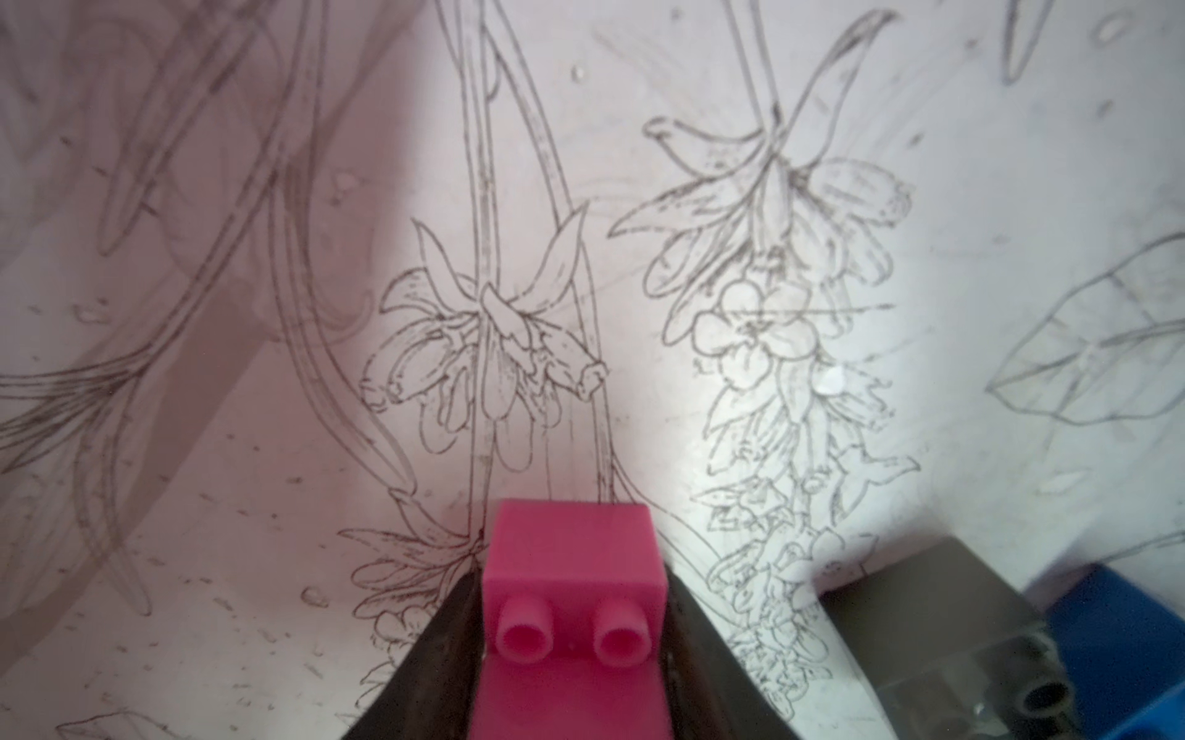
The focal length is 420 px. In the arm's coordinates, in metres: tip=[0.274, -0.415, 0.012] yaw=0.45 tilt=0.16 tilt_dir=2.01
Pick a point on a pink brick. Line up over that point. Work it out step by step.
Pink brick: at (571, 550)
Going straight down, the gripper lands at: (574, 597)
Gap right in the image ~ 0.000 m
Gap up in the image ~ 0.021 m
Image right, in the arm's axes = (cos(yaw), sin(yaw)) = (cos(0.45), sin(0.45)) = (0.900, 0.435)
Image up, in the arm's axes = (-sin(yaw), cos(yaw)) = (-0.435, 0.900)
Move = gap right * image right + gap up * image up = 0.000 * (0.900, 0.435) + 0.021 * (-0.435, 0.900) = (-0.009, 0.019) m
New position = tip + move = (0.274, -0.415) + (-0.009, 0.019) = (0.265, -0.396) m
Length of the move = sqrt((-0.009)**2 + 0.019**2) = 0.021 m
Lined up before the move (within 0.02 m)? 0.021 >= 0.02, so no
